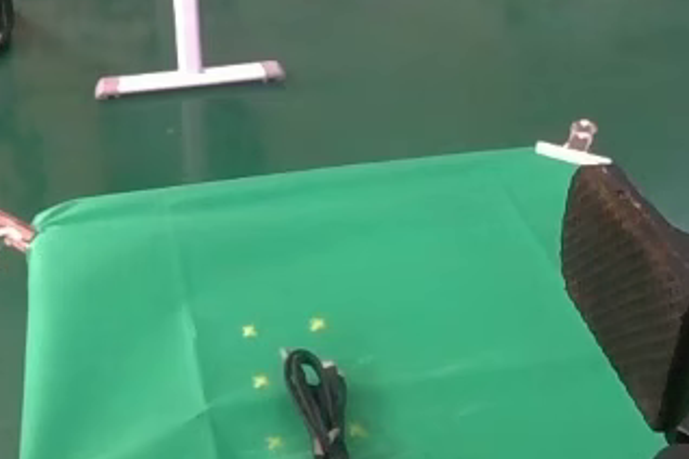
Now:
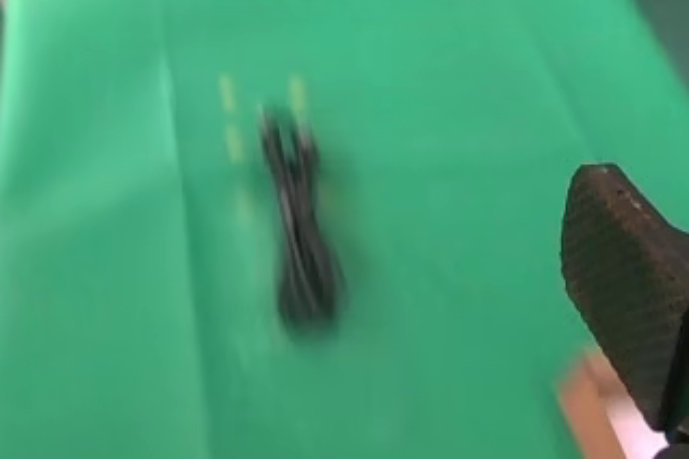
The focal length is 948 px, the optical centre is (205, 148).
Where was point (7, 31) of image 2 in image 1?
[32, 283]
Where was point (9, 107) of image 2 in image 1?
[36, 356]
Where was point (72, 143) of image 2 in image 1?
[100, 388]
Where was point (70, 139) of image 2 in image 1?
[97, 384]
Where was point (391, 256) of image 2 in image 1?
out of view
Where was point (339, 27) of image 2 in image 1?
[351, 241]
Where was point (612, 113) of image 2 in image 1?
hidden
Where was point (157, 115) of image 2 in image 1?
[181, 351]
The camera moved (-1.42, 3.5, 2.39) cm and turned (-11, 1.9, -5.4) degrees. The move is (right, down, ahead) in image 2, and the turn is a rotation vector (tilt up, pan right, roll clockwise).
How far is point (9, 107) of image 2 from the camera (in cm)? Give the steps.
Same point in image 1: (36, 356)
Lens distortion: small
With the camera's turn undone = (36, 356) rotated by (11, -1.9, 5.4) degrees = (-3, 154)
Shift in y = 154 - 107 = 47 px
Pixels from centre = 154 - 148 = 6 px
Depth = (focal length × move down - pixels from centre × move ahead) / shift = (948 × 3.5 - 6 × 2.39) / 47 = (3318 - 14.34) / 47 = 3303.66 / 47 = 70.3 cm
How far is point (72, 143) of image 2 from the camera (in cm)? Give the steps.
Same point in image 1: (100, 388)
Lens distortion: small
With the camera's turn undone = (100, 388) rotated by (11, -1.9, 5.4) degrees = (58, 190)
Shift in y = 190 - 143 = 47 px
Pixels from centre = 190 - 148 = 42 px
Depth = (focal length × move down - pixels from centre × move ahead) / shift = (948 × 3.5 - 42 × 2.39) / 47 = (3318 - 100.38) / 47 = 3217.62 / 47 = 68.5 cm
